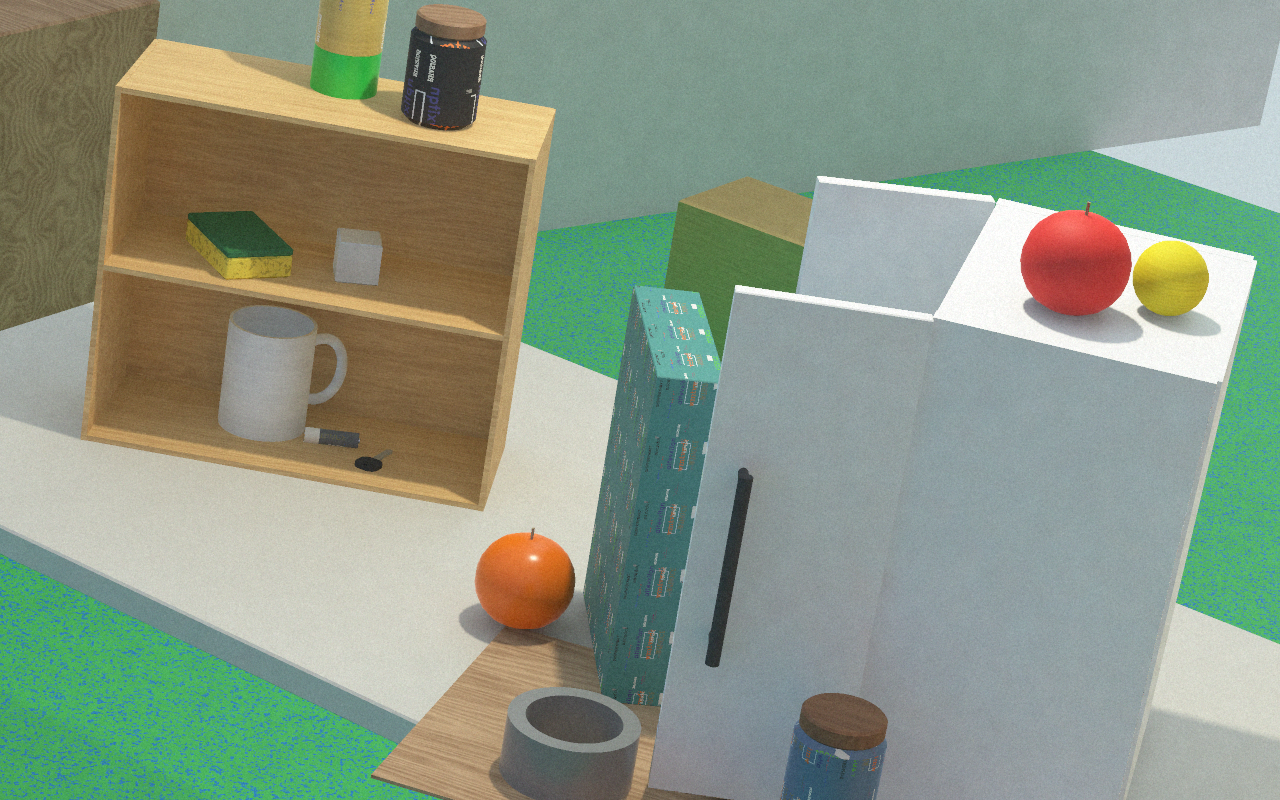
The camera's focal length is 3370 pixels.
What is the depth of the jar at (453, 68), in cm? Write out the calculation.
Physical size ≈ 6.6 cm
Edge pixels: (407, 62), (482, 72)
Apparent size = sqrt((482 - 407)^2 + (72 - 62)^2) = 76 px
Distance from the camera = focal length * physical size / apparent size = 3370 * 6.6 / 76 = 292.7 cm
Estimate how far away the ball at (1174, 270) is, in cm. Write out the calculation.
Physical size ≈ 5.6 cm
Edge pixels: (1154, 311), (1187, 244)
Apparent size = sqrt((1187 - 1154)^2 + (311 - 244)^2) = 75 px
Distance from the camera = focal length * physical size / apparent size = 3370 * 5.6 / 75 = 251.6 cm
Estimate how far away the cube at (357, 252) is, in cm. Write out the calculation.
Physical size ≈ 4.9 cm
Edge pixels: (355, 283), (360, 230)
Apparent size = sqrt((360 - 355)^2 + (283 - 230)^2) = 53 px
Distance from the camera = focal length * physical size / apparent size = 3370 * 4.9 / 53 = 311.6 cm
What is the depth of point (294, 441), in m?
3.093
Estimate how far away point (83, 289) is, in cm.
524.1
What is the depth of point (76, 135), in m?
5.102
